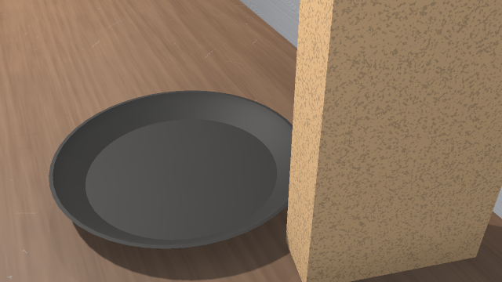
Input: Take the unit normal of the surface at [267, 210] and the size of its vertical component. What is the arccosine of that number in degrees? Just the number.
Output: 38
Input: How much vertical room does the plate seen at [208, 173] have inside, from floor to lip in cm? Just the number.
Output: 1.6
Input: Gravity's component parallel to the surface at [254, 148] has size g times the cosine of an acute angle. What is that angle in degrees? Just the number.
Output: 90
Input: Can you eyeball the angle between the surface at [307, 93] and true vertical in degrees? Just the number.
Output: 0
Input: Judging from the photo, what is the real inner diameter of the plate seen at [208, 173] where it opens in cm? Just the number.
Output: 18.9
